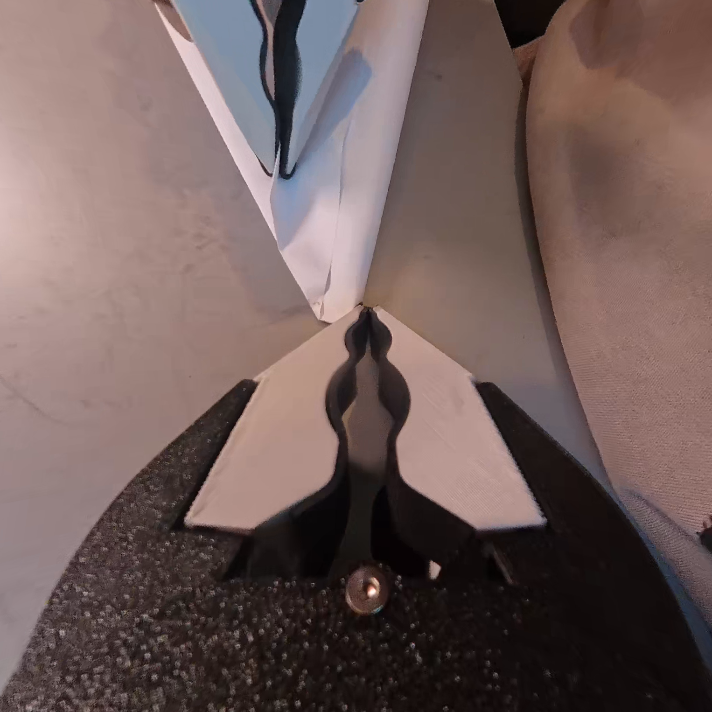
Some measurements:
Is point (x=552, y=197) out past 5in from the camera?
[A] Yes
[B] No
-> [A] Yes
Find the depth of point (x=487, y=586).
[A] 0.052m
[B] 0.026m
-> [A] 0.052m
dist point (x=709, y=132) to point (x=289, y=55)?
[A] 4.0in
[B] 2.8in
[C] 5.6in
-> [C] 5.6in
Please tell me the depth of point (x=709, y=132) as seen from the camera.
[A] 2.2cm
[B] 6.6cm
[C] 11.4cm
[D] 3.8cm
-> [C] 11.4cm
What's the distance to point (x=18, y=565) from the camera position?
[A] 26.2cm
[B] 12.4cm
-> [B] 12.4cm
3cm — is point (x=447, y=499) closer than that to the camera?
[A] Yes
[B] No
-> [B] No
